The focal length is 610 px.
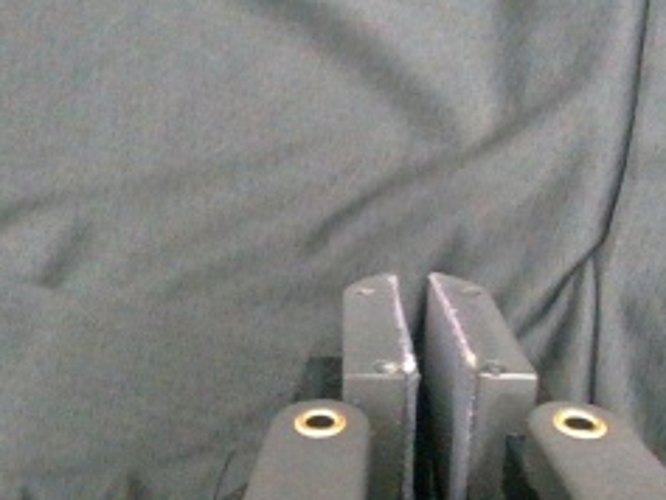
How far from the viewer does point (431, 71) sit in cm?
14.8

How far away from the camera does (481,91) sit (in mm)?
145

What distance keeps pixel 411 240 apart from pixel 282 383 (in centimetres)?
4.1

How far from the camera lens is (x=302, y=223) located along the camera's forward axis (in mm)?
134

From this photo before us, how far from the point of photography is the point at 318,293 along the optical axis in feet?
0.416

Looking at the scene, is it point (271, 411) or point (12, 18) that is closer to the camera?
point (271, 411)

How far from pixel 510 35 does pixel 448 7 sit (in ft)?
0.057

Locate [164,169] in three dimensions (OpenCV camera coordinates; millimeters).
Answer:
(-38, -18, 141)

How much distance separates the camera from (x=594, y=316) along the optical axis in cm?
12.2

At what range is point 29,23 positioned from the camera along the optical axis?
16.0cm

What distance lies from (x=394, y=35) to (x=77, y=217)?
0.087 meters

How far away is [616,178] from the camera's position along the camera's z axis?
0.134 m

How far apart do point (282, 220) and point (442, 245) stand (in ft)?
0.115

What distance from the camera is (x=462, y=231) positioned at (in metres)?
0.131

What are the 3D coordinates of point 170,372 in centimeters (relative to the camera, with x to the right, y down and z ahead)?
(-3.2, 2.4, 12.2)

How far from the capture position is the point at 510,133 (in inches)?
5.51

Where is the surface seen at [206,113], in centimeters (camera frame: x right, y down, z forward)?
(-2.9, -3.2, 14.6)

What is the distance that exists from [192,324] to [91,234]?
0.032 meters
